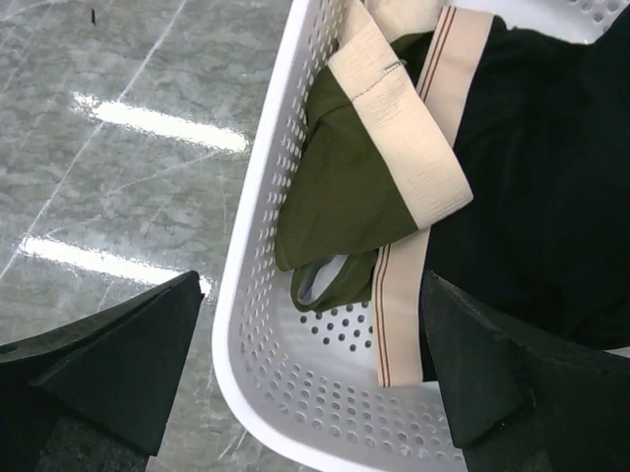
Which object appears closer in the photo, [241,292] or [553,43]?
[241,292]

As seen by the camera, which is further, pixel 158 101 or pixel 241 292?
pixel 158 101

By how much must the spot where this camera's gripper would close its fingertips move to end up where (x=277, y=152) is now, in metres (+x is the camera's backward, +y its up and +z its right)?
(-0.074, 0.065, -0.021)

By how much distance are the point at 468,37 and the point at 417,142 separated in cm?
9.8

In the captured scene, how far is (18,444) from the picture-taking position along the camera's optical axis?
0.216ft

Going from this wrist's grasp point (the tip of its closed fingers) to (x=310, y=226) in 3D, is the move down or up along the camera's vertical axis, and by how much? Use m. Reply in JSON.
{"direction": "up", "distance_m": 0.023}

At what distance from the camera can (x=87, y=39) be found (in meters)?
0.29

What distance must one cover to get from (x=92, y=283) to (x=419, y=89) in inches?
11.25

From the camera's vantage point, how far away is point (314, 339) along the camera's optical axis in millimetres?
299

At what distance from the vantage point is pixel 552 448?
0.07 meters

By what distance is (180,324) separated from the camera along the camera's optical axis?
129 mm

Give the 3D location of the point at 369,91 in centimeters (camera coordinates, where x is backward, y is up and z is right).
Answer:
(-22.6, 8.3, 2.8)

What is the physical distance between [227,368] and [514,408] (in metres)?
0.17

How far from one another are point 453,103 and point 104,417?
10.03 inches

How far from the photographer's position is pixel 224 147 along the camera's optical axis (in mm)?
295

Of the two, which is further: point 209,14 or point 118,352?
point 209,14

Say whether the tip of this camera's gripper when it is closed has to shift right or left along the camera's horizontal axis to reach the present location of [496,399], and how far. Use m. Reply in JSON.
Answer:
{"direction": "right", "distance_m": 0.044}

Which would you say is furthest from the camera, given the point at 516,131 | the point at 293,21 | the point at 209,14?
the point at 209,14

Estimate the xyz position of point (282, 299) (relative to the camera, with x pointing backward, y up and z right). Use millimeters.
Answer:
(-299, -50, -31)

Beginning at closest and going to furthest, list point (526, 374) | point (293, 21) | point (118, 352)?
point (526, 374), point (118, 352), point (293, 21)

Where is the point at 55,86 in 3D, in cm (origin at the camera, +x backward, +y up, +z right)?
(-29.1, 11.3, -20.3)

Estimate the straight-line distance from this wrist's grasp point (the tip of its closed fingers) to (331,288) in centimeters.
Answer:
11.9

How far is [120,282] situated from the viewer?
30.1 centimetres

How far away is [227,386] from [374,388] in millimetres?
125

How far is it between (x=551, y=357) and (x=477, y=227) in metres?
0.18

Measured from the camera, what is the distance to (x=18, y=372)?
63mm

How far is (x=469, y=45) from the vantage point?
10.21 inches
